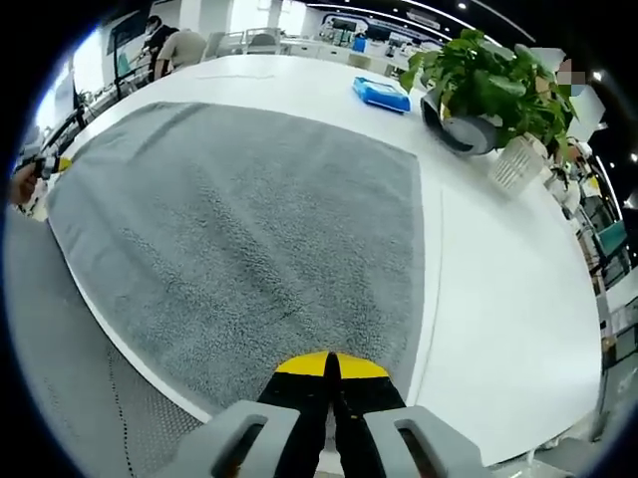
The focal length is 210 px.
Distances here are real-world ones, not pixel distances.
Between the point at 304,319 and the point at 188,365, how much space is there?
0.261ft

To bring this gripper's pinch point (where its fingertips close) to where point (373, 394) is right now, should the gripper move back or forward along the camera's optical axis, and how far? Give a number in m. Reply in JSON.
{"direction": "back", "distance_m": 0.064}

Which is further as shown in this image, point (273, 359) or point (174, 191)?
point (174, 191)

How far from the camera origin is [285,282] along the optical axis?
130 millimetres

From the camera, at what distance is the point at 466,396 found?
0.112m

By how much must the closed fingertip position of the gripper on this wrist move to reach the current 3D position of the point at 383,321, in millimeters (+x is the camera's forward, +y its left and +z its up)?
(4, -26, 10)

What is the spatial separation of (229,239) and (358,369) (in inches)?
4.53

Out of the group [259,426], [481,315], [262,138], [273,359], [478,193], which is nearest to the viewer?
[259,426]

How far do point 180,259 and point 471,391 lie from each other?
24.5cm

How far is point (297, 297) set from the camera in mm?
127

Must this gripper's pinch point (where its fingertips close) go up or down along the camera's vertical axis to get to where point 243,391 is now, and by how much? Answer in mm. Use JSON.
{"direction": "down", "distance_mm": 23}

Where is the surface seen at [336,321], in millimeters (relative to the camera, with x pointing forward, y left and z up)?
(125, -6, -42)

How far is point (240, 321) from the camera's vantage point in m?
0.114

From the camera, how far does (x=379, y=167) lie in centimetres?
22.2

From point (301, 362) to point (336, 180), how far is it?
0.528 feet

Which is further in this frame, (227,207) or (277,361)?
(227,207)

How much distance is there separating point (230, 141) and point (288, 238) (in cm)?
15.1

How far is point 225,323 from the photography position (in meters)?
0.111

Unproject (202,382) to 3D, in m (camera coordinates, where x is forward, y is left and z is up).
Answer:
(0.089, 0.072, -0.075)

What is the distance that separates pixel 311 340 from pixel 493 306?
0.611ft

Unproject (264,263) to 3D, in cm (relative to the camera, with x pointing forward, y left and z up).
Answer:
(13.2, 4.1, -0.6)

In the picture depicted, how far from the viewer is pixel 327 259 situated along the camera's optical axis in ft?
0.480

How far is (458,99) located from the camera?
0.231 metres

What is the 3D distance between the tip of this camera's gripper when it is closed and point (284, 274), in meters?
0.057

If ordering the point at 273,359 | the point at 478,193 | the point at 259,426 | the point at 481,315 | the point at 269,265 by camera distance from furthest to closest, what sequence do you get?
the point at 478,193, the point at 481,315, the point at 269,265, the point at 273,359, the point at 259,426

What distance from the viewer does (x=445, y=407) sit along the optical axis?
107 mm

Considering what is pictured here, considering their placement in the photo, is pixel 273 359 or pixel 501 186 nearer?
pixel 273 359
